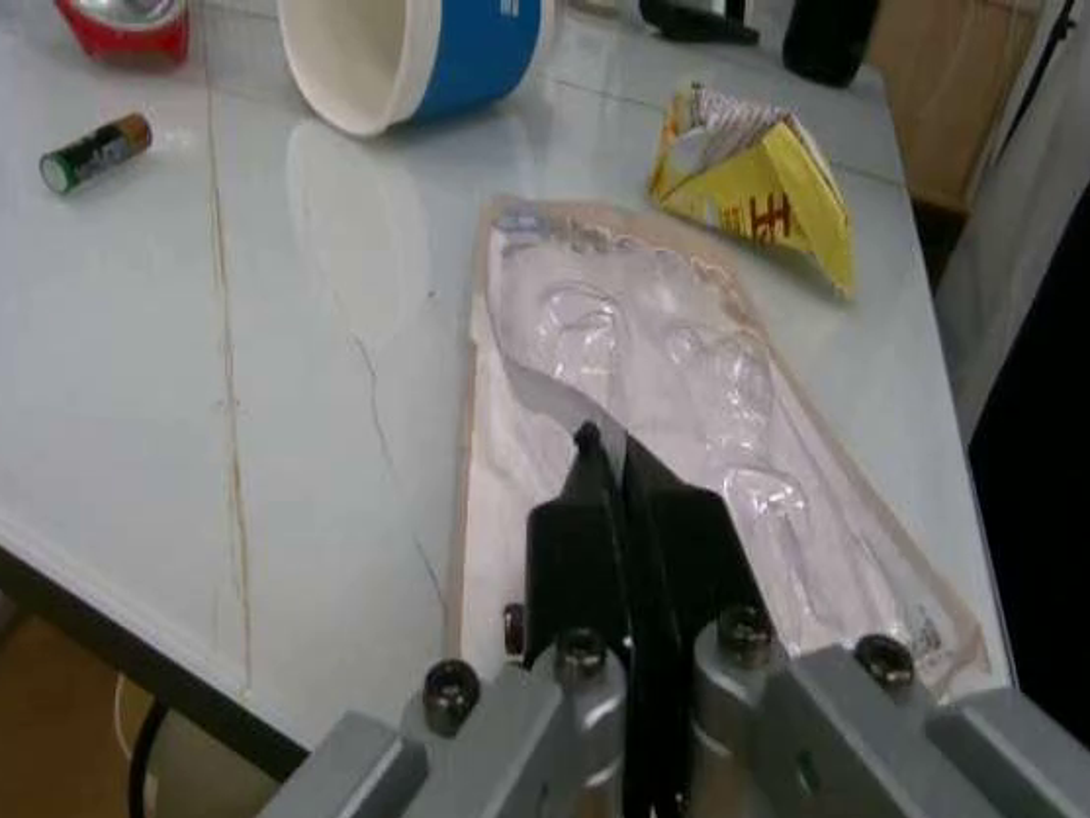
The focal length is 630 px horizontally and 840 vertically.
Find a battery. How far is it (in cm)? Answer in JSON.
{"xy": [98, 153], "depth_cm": 21.6}
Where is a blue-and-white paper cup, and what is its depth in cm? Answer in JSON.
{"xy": [415, 55], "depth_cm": 25.9}
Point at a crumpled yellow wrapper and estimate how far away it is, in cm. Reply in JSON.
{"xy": [756, 182], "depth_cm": 26.6}
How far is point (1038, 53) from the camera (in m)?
1.614
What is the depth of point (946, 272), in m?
1.886
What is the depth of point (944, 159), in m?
1.822
